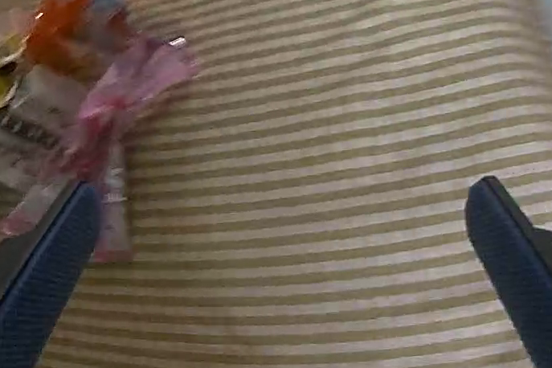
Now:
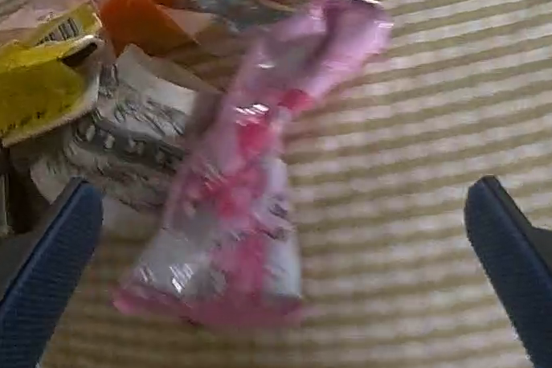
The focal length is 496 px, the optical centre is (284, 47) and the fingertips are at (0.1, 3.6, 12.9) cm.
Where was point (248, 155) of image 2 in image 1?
[90, 140]
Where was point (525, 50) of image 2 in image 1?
[302, 79]
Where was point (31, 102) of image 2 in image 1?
out of view
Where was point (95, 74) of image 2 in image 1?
[15, 82]
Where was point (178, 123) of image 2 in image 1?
[62, 118]
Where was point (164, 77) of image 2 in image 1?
[56, 87]
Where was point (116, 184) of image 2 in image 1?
[22, 158]
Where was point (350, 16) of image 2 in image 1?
[161, 50]
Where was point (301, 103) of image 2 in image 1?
[123, 107]
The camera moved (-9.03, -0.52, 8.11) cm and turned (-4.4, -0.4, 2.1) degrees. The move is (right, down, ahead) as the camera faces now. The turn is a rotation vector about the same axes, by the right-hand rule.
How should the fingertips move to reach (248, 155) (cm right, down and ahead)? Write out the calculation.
In image 1: (90, 140)
Lens distortion: too large to triangulate
Estimated depth ≈ 18.0 cm
Right of the camera = (x − centre x) × depth ÷ focal length = (248 − 284) × 18.0 ÷ 496 = -1.3 cm
Down from the camera = (y − centre y) × depth ÷ focal length = (155 − 47) × 18.0 ÷ 496 = 3.9 cm
From the fingertips = (right, down, depth) − fingertips = (-1.3, 3.9, 18.0) − (0.1, 3.6, 12.9) = (-1.4, 0.3, 5.1) cm
Is that point where the fingertips would close? no
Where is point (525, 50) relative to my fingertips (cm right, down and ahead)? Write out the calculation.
In image 1: (302, 79)
Lens distortion: too large to triangulate
Estimated depth ≈ 19.4 cm
Right of the camera ≈ 10.3 cm
Down from the camera ≈ 0.1 cm
From the fingertips = (right, down, depth) − fingertips = (10.3, 0.1, 19.4) − (0.1, 3.6, 12.9) = (10.2, -3.5, 6.5) cm
Is that point where the fingertips would close? no
